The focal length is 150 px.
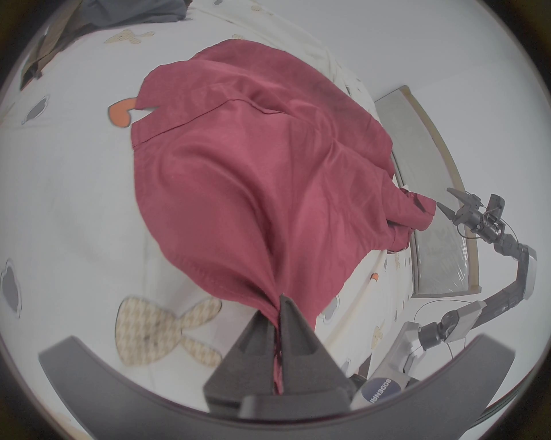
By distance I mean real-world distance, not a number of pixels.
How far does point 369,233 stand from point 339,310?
139 millimetres

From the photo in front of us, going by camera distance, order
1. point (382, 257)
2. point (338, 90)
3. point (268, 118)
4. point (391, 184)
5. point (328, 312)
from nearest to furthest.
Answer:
point (268, 118)
point (328, 312)
point (338, 90)
point (391, 184)
point (382, 257)

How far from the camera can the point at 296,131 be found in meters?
0.158

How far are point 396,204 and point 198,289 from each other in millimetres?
372

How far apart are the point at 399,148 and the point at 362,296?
3.536ft

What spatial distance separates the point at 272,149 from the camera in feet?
0.428

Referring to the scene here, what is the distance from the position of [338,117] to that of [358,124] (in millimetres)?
41

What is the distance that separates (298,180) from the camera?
0.528 ft

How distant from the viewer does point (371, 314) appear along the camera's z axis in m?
0.243

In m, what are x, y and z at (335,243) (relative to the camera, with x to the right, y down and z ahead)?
(0.079, 0.031, 0.188)

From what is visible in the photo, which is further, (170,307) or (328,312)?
(328,312)

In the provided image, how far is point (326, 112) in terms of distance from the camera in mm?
214

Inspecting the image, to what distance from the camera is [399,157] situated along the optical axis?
770 mm

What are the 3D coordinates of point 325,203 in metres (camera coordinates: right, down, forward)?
(0.064, -0.022, 0.185)

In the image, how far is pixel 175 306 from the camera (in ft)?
0.272

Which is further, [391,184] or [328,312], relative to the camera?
[391,184]

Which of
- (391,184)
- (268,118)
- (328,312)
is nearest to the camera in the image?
(268,118)

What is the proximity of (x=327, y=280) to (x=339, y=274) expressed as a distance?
2.6 cm

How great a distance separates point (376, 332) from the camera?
256mm

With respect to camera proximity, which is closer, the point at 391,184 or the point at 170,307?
the point at 170,307

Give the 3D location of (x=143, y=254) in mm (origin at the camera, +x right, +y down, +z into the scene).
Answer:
(-88, 23, 78)

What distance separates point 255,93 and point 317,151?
104 mm

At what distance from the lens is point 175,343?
0.244ft
